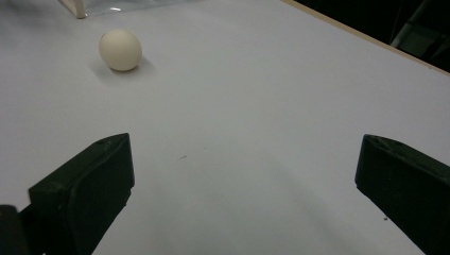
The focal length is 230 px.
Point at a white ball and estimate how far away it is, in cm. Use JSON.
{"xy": [119, 45], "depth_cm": 21.5}
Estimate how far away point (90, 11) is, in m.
0.32
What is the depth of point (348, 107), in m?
0.25
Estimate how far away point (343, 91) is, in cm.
26.7
